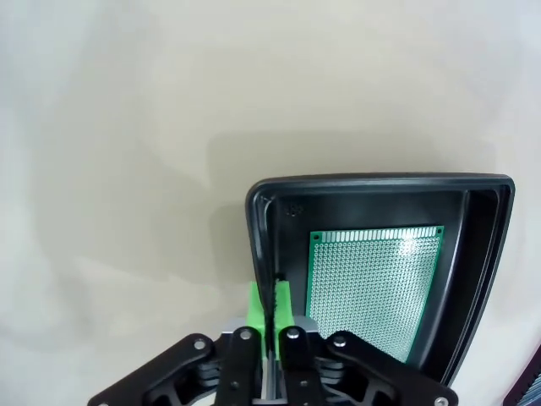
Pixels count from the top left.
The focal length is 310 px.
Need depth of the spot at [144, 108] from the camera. approx. 131 millimeters
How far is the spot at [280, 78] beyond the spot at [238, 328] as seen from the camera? approx. 23 millimeters
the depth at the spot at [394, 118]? approx. 139 millimeters
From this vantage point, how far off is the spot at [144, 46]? approx. 121 millimeters
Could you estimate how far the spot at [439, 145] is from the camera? approx. 144 millimeters
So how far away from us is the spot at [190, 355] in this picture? approx. 91 millimeters
